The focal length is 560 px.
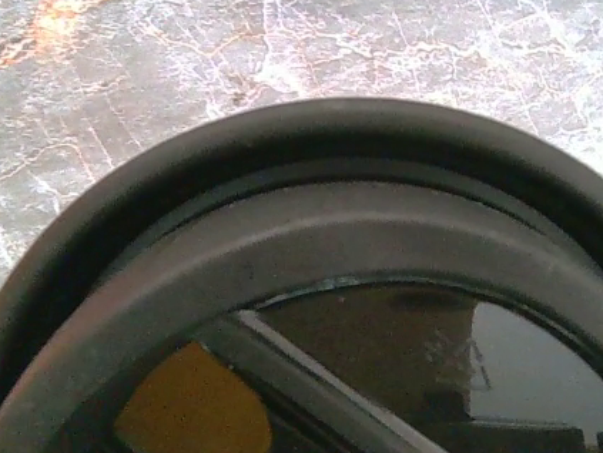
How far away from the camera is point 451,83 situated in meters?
0.163

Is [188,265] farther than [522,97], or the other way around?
[522,97]

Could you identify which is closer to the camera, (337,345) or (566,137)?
(337,345)

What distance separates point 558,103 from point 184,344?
139 mm

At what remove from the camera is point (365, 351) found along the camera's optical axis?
2.70 inches

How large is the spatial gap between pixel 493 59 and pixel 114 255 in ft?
0.412

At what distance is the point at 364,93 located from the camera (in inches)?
6.54

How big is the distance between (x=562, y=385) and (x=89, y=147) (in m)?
0.154

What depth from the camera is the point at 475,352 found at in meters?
0.068

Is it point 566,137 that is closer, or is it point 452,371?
point 452,371

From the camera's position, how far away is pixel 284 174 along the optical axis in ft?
0.263

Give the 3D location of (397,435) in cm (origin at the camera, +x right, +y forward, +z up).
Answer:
(1.2, 7.0, -2.7)

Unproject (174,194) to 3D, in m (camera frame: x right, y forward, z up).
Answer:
(-0.018, 0.082, 0.004)

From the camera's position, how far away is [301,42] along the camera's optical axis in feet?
0.546

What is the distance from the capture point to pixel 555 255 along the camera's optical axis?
0.206 ft

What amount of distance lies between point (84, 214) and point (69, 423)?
0.097 feet

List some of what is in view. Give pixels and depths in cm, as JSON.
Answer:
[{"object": "black lid", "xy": [358, 349], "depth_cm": 6.8}]

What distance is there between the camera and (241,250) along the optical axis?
64 millimetres
